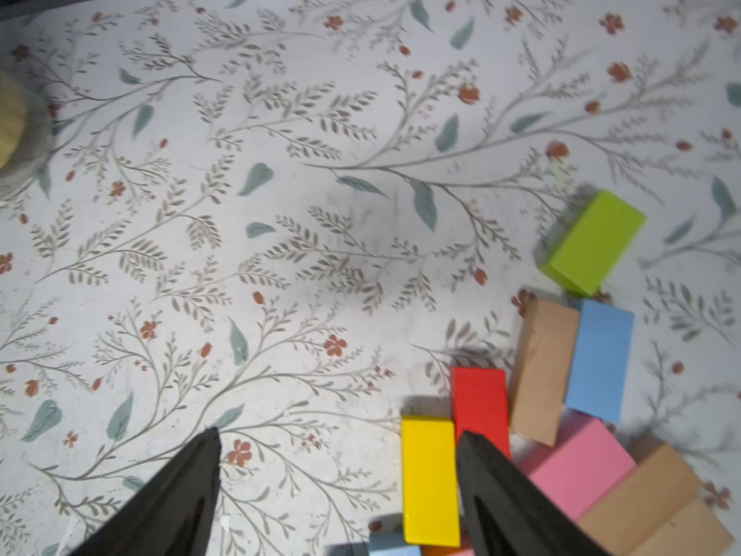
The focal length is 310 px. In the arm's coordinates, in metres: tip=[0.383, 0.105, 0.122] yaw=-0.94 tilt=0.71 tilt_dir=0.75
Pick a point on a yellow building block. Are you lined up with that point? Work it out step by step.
Yellow building block: at (431, 522)
Where the gripper would land if it went straight down: (361, 398)
Offset right in the picture ≈ 0.041 m
Offset up in the picture ≈ -0.059 m
Picture right, in the arm's axes = (cos(yaw), sin(yaw)) = (cos(-0.94), sin(-0.94)) = (0.590, -0.808)
Picture up, in the arm's axes = (-sin(yaw), cos(yaw)) = (0.808, 0.590)
Move = offset right * picture right + offset up * picture up = 0.041 * (0.590, -0.808) + (-0.059) * (0.808, 0.590) = (-0.023, -0.068) m
Goal = tip + move = (0.383, 0.105) + (-0.023, -0.068) = (0.360, 0.037) m
Distance to move = sqrt((-0.023)^2 + (-0.068)^2) = 0.072 m
Lined up (within 0.02 m)? 0.072 >= 0.02, so no
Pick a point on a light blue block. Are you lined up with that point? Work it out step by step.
Light blue block: at (594, 394)
Where the gripper would land if it went straight down: (361, 398)
Offset right in the picture ≈ 0.134 m
Offset up in the picture ≈ 0.007 m
Picture right, in the arm's axes = (cos(yaw), sin(yaw)) = (cos(-0.94), sin(-0.94)) = (0.590, -0.808)
Picture up, in the arm's axes = (-sin(yaw), cos(yaw)) = (0.808, 0.590)
Move = offset right * picture right + offset up * picture up = 0.134 * (0.590, -0.808) + 0.007 * (0.808, 0.590) = (0.085, -0.104) m
Goal = tip + move = (0.383, 0.105) + (0.085, -0.104) = (0.468, 0.001) m
Distance to move = sqrt(0.085^2 + (-0.104)^2) = 0.134 m
Lined up (within 0.02 m)? 0.134 >= 0.02, so no
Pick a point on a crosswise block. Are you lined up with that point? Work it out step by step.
Crosswise block: at (585, 255)
Where the gripper would land if it went straight down: (361, 398)
Offset right in the picture ≈ 0.140 m
Offset up in the picture ≈ 0.083 m
Picture right, in the arm's axes = (cos(yaw), sin(yaw)) = (cos(-0.94), sin(-0.94)) = (0.590, -0.808)
Picture up, in the arm's axes = (-sin(yaw), cos(yaw)) = (0.808, 0.590)
Move = offset right * picture right + offset up * picture up = 0.140 * (0.590, -0.808) + 0.083 * (0.808, 0.590) = (0.150, -0.064) m
Goal = tip + move = (0.383, 0.105) + (0.150, -0.064) = (0.533, 0.041) m
Distance to move = sqrt(0.150^2 + (-0.064)^2) = 0.163 m
Lined up (within 0.02 m)? 0.163 >= 0.02, so no
